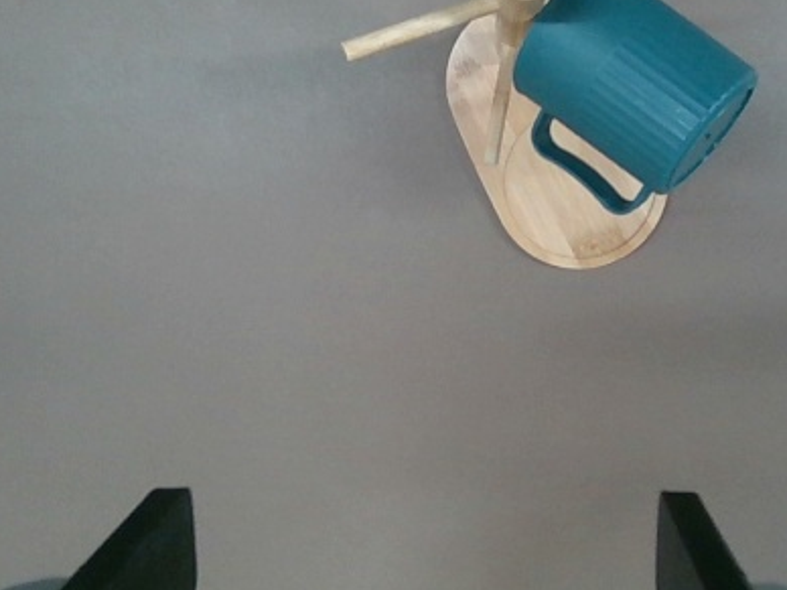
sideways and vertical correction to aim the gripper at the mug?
In the wrist camera view, aligning the jaws with the mug takes a move of 0.074 m to the right and 0.125 m up.
